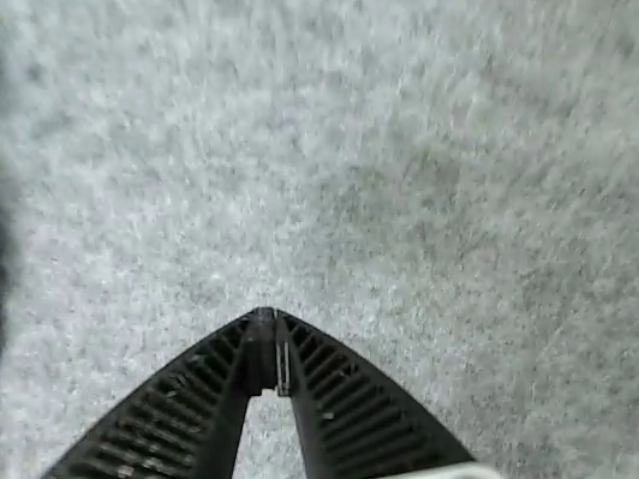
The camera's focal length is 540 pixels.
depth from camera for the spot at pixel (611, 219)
Its depth is about 15.1 cm.

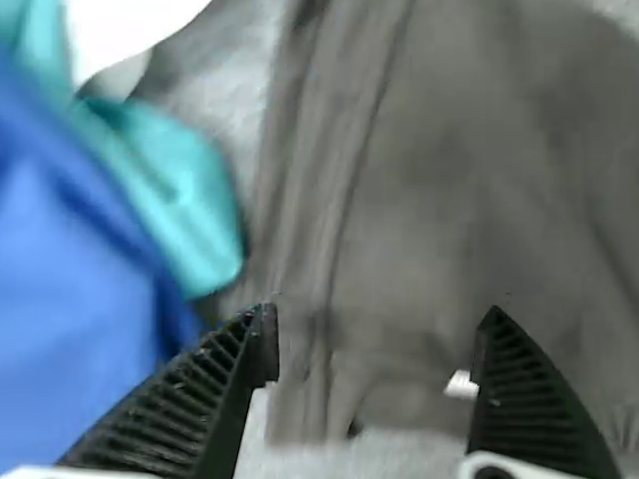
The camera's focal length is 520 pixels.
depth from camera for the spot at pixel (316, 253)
Its depth is about 17.0 cm.

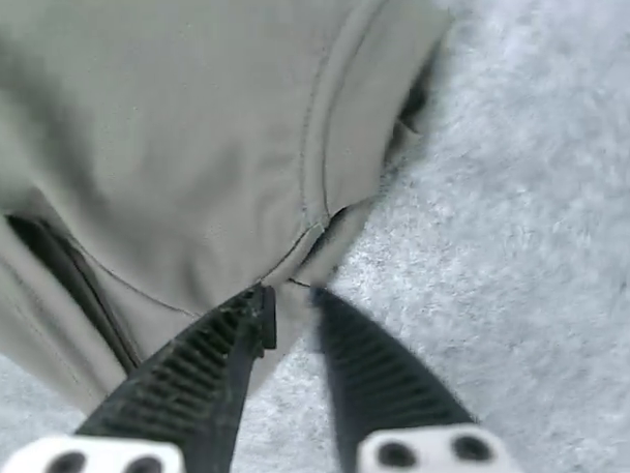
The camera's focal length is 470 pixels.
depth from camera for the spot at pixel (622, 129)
Its depth is about 17.0 cm.

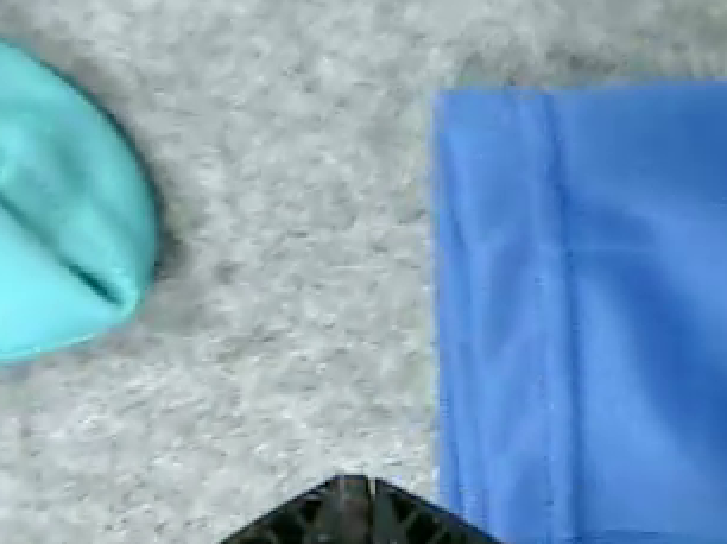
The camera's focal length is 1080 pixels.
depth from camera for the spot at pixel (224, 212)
Its depth is about 19.3 cm.

